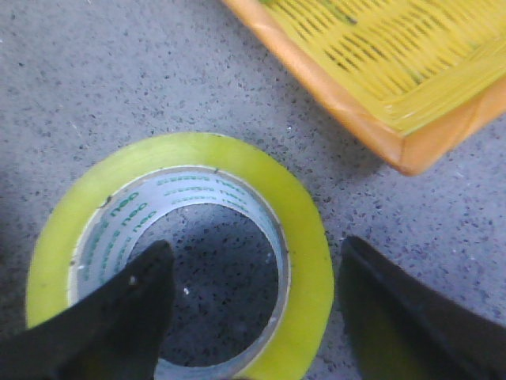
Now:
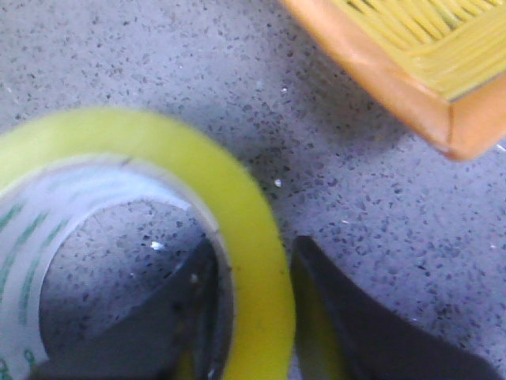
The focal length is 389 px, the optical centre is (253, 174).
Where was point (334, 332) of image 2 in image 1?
on the gripper
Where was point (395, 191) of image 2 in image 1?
[376, 206]
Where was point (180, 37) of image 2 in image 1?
[209, 88]
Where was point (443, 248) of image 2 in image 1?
[415, 251]
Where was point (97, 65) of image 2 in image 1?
[144, 108]
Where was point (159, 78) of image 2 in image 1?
[192, 119]
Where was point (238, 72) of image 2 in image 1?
[253, 114]
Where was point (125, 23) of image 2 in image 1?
[166, 77]
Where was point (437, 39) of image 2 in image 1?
[405, 91]
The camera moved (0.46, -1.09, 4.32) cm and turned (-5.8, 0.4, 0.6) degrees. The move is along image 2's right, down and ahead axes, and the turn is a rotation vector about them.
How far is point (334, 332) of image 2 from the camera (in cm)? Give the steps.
In image 1: it moves with the camera, so can't triangulate
Estimated depth ≈ 6.6 cm
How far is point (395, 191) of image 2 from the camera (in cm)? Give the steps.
In image 1: (376, 206)
Lens distortion: small
With the camera's turn undone = (376, 206) rotated by (5.8, -0.4, -0.6) degrees = (373, 165)
Shift in y = 165 - 191 = -26 px
Pixels from centre = 165 - 174 = -9 px
Depth = (focal length × move down - pixels from centre × move ahead) / shift = (389 × (-1.09) - (-9) × 4.32) / (-26) = (-424.01 - (-38.88)) / (-26) = -385.13 / (-26) = 14.8 cm
